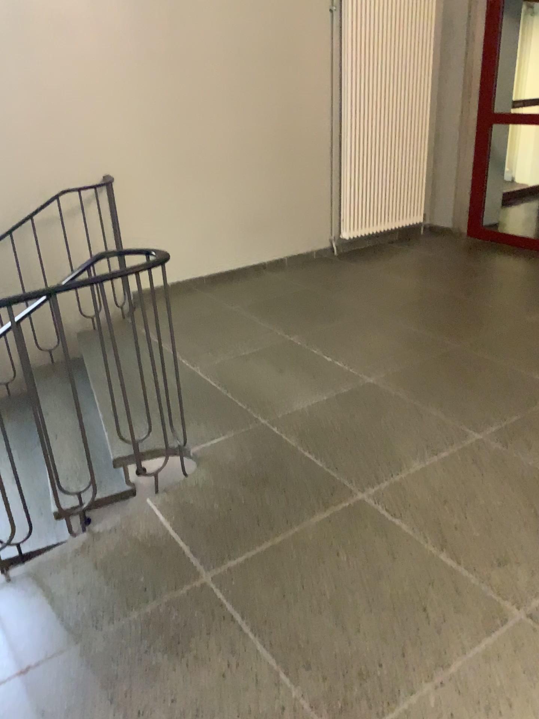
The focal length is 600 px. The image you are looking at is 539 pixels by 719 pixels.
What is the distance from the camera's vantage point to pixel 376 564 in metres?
1.96

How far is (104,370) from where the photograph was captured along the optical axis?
2.27 m

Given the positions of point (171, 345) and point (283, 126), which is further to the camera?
point (283, 126)

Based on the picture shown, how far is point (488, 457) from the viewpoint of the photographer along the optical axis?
2.46 metres

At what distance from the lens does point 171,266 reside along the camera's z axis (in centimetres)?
464

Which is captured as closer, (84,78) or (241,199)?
(84,78)

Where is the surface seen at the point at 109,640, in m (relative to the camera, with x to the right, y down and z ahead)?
(-0.46, 0.84, 1.74)

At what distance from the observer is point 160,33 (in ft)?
13.2

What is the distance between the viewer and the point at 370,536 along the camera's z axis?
208cm

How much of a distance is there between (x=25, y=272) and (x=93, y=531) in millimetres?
2190

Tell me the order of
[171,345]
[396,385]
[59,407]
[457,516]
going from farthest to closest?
1. [59,407]
2. [396,385]
3. [171,345]
4. [457,516]

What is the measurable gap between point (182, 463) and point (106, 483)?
39cm

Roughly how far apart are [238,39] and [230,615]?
4.00 metres

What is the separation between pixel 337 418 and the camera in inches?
110

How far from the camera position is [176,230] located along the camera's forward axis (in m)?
4.53

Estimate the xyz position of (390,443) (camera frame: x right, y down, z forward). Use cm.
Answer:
(53, 40, 259)

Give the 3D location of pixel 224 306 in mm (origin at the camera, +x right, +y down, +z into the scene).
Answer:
(-315, -328, 4293)

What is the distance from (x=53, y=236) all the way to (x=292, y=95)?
219 cm

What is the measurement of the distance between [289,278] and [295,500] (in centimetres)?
276

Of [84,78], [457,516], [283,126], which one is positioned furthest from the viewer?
[283,126]

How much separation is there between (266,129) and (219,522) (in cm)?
347

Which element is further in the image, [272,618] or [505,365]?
[505,365]

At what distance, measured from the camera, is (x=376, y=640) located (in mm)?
1696
